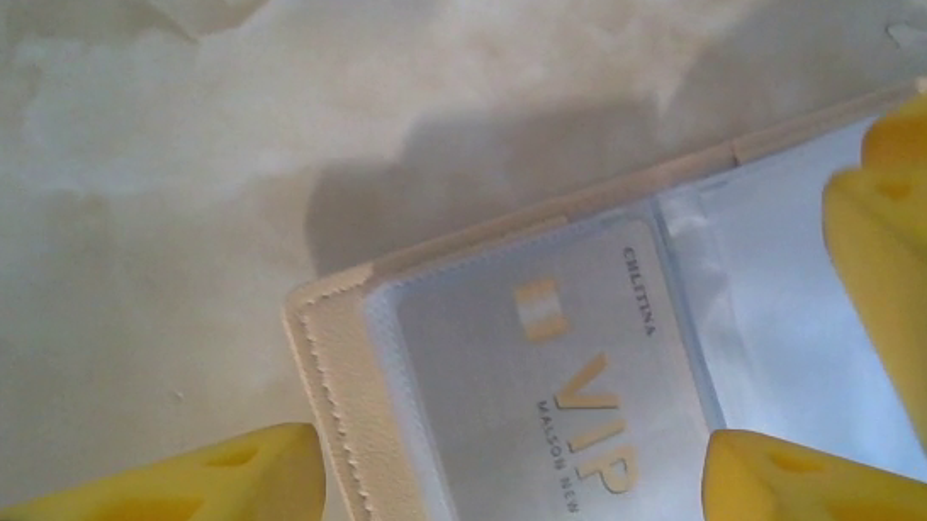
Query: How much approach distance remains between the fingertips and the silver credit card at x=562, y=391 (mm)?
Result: 32
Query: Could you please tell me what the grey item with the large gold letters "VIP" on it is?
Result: It is a VIP card tucked into a clear plastic sleeve.
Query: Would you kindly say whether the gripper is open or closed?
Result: The gripper is open, with its yellow fingers spread apart.
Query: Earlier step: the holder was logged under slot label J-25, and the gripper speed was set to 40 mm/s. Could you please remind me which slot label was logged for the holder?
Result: Slot label J-25.
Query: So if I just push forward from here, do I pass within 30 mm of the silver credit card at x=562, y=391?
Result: Yep
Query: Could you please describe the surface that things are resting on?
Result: They are resting on a pale beige surface with a mottled, marble-like look.
